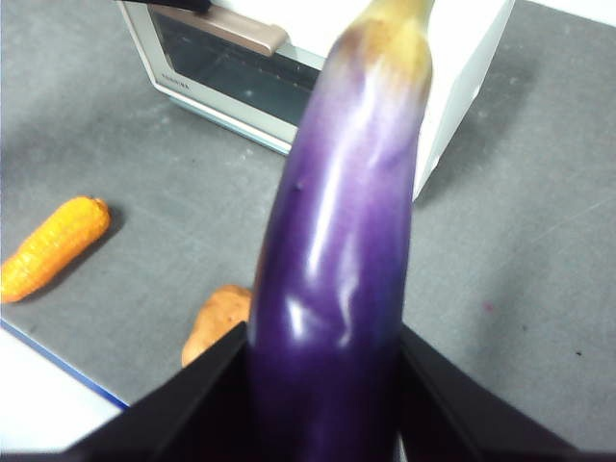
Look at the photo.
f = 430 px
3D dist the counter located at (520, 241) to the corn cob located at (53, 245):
490 mm
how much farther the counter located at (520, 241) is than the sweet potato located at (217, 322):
98 mm
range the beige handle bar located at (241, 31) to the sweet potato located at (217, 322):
249 mm
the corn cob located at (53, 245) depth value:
438 mm
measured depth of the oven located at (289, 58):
399 mm
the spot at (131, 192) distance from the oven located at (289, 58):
249 mm
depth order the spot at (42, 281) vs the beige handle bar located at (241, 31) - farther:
the spot at (42, 281)
